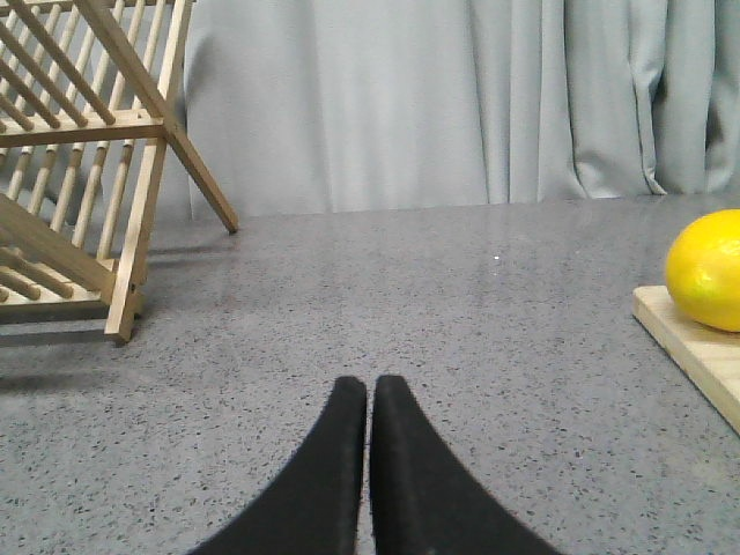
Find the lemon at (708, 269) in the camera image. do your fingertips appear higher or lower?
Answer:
Lower
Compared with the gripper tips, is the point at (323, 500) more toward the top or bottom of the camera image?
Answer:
Bottom
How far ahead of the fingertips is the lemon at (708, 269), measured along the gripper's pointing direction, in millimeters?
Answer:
173 mm
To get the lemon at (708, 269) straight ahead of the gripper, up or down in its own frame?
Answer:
Down
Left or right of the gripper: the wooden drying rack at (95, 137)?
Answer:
Left
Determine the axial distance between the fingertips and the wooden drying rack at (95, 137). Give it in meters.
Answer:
0.377 m
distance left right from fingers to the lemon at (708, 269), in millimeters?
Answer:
Right 175 mm
